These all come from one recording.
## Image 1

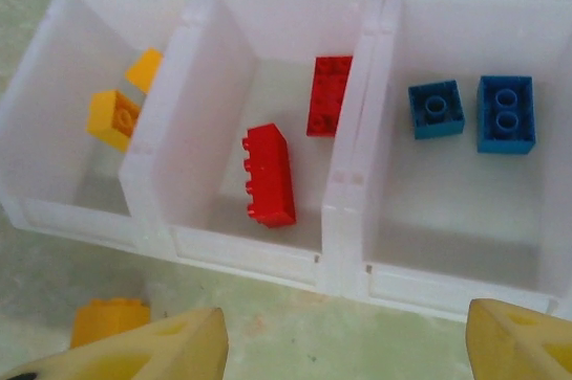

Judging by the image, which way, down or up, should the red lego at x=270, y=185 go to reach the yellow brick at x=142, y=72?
Up.

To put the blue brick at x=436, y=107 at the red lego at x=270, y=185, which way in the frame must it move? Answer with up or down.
Down.

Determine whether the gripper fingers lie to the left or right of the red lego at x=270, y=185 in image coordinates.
Right.

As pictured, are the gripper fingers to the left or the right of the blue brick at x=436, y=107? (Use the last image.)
Left.

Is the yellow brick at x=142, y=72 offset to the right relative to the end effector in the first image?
No.

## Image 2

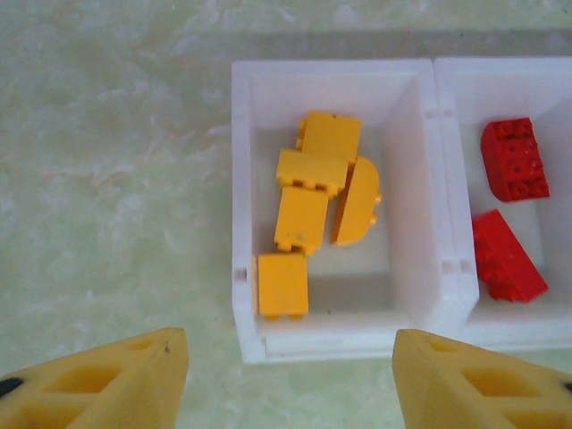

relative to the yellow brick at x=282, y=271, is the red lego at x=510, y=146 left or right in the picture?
Right.

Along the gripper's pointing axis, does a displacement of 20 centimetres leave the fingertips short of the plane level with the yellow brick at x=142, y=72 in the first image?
Yes.

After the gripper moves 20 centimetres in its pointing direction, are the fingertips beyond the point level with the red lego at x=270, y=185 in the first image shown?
Yes.

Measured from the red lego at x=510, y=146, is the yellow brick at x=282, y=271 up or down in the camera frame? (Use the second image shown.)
Down.

